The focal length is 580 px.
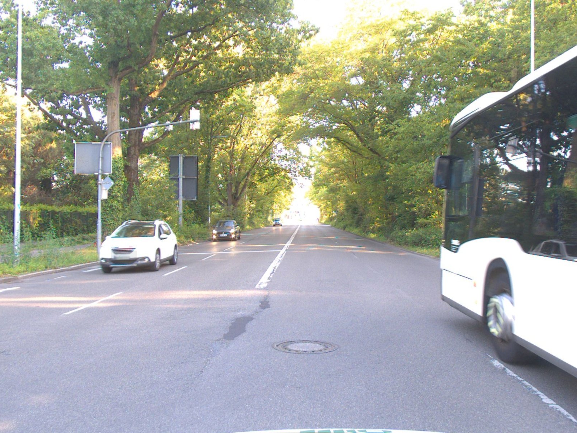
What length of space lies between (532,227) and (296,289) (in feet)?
23.1

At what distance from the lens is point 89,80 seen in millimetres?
27354

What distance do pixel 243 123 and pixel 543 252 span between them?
5812cm

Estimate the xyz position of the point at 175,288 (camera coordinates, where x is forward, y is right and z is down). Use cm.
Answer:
(1314, -253, 153)

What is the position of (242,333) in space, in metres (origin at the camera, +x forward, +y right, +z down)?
(7.63, -0.60, 1.45)

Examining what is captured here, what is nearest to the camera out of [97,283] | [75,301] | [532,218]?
[532,218]

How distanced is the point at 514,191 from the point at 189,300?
6.87 metres

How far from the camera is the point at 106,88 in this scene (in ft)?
88.1

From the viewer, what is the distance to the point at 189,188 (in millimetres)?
42073

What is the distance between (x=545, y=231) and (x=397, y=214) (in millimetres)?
33444

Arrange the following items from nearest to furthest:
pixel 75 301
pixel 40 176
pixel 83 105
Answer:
pixel 75 301 < pixel 83 105 < pixel 40 176

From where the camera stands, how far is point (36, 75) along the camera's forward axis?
21220 millimetres

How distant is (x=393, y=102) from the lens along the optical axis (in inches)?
1383

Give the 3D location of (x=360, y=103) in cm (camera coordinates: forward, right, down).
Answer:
(4161, 514, -772)

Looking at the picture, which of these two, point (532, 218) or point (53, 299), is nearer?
point (532, 218)

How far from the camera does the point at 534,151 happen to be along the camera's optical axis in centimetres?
651

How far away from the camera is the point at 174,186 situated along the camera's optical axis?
37.2 m

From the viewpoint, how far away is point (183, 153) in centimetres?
4785

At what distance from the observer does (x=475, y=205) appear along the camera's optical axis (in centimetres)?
716

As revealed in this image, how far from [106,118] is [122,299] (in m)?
23.1

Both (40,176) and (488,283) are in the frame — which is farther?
(40,176)

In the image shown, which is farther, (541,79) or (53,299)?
(53,299)

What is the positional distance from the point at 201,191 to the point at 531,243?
4384 cm
